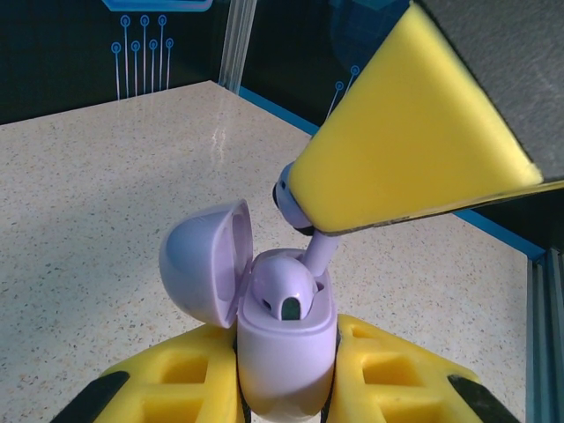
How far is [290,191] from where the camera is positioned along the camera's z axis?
7.2 cm

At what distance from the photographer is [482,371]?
0.362 m

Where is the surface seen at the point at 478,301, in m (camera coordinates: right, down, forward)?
(0.255, 0.118, 0.442)

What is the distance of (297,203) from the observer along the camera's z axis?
0.072 metres

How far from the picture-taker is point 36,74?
0.472 meters

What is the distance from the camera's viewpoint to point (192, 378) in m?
0.068

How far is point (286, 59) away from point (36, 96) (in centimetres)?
46.1

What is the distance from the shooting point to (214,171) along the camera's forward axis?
50.7 centimetres

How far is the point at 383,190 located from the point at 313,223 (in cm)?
1.7

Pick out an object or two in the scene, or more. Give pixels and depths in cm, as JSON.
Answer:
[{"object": "pale lavender earbud", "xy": [319, 251], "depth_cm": 7.5}, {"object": "table", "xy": [106, 194], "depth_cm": 41.5}, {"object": "seated bud", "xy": [284, 280], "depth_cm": 6.4}, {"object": "lavender charging case", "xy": [286, 352], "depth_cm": 6.0}]

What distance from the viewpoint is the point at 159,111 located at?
23.64 inches

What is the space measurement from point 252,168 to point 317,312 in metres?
0.485

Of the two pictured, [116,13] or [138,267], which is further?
[116,13]

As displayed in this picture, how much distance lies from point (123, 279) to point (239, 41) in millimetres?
595

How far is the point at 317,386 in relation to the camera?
64mm

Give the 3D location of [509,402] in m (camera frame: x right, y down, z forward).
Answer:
(0.229, 0.192, 0.342)

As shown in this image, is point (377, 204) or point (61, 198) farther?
point (61, 198)

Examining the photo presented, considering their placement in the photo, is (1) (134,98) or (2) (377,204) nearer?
(2) (377,204)
